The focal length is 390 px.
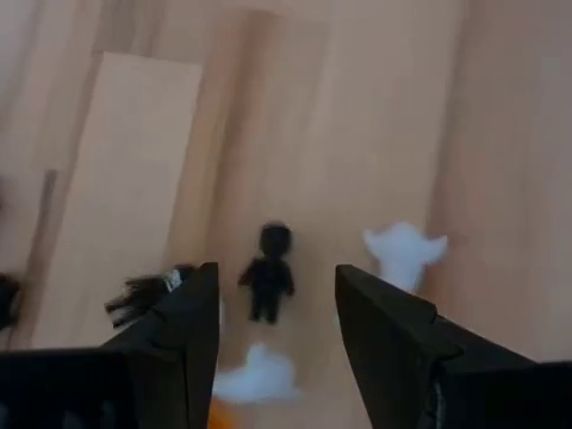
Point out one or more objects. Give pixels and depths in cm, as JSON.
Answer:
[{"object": "little black figurine", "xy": [268, 274], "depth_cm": 13.5}]

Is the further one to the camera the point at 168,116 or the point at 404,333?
the point at 168,116

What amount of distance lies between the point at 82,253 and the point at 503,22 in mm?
180

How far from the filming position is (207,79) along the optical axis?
0.481 feet

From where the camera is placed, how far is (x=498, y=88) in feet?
0.483

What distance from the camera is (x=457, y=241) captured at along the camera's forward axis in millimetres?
143

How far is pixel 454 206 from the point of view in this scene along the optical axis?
0.471ft

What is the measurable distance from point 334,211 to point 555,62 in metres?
0.098

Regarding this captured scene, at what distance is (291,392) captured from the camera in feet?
0.447

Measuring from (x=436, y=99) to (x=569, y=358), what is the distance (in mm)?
102

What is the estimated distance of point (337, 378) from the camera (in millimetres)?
138

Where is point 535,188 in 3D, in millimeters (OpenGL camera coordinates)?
(90, 9, -145)

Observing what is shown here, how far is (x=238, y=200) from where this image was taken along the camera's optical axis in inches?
5.63

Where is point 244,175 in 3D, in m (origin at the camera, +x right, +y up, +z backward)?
(-0.016, 0.014, -0.144)

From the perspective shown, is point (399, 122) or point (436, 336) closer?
point (436, 336)

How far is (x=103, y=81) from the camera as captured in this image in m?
0.146

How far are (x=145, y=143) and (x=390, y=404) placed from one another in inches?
4.68
